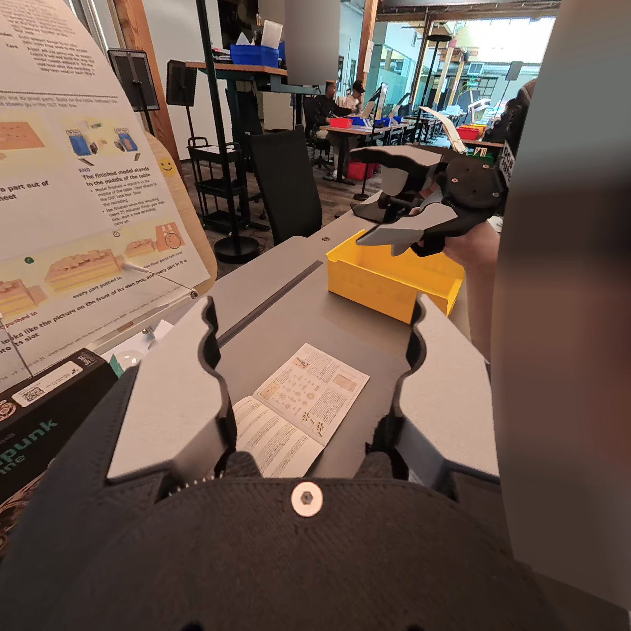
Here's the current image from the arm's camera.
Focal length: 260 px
### How far does pixel (125, 420) lie from the point of view of this shot in inches? No need to be exact. Just the number.
3

### How far does pixel (235, 267) lie from the point of view of this shot in inches? No need to be exact. Just the number.
84

### How far does pixel (272, 144) lie from the point of view of this shot in inches? No need to be exact. Just the number.
38

### How far does pixel (325, 167) lie from the point of view of this shot in inches? No need to be exact. Just the number.
193

### How far does pixel (309, 136) lie from the point of view of this shot in inches? No need to be exact. Just the number.
165

### How far does pixel (418, 165) lie from the point of view of this shot in inches? No need to be exact. Just the number.
12

